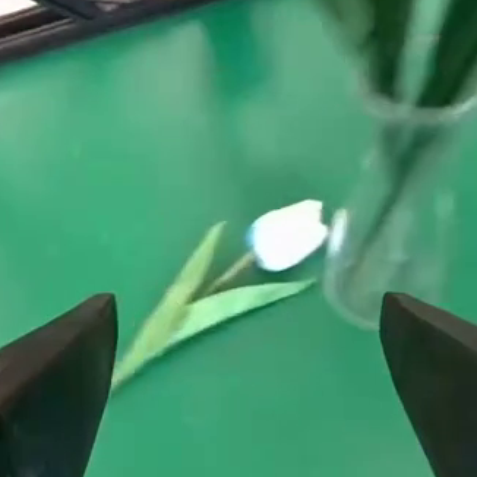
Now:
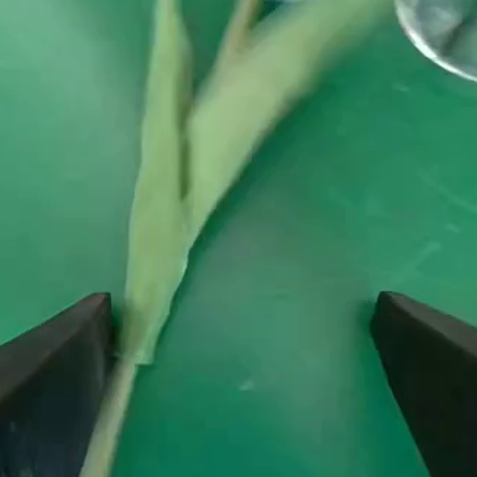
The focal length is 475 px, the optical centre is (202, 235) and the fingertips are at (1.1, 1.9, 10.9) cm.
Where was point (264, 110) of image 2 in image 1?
[236, 306]
